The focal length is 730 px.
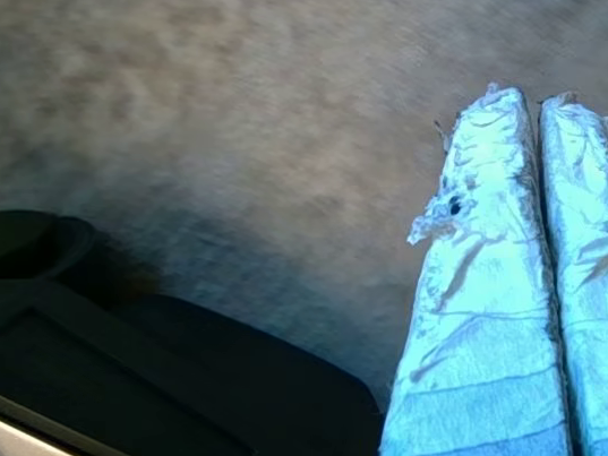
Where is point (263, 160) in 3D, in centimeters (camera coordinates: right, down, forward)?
(-2.5, -4.7, 51.0)

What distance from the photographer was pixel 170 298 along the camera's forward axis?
555 mm

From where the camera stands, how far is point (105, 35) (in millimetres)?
501

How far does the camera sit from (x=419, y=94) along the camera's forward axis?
18.34 inches

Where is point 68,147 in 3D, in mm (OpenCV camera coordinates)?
(-155, -57, 541)

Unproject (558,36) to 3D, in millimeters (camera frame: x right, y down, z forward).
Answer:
(158, -120, 428)

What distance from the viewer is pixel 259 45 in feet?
1.570

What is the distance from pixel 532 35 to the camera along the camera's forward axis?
1.417 ft

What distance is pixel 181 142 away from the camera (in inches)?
20.44

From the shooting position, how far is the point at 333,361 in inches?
22.05

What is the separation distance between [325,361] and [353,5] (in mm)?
259

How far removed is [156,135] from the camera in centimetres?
52.1

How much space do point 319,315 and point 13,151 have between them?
0.783ft

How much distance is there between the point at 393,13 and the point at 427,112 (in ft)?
0.223

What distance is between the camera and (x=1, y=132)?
1.797 ft

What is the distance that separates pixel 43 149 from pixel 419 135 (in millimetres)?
259

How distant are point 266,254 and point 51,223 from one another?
13.7 centimetres

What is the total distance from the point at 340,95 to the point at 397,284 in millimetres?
141
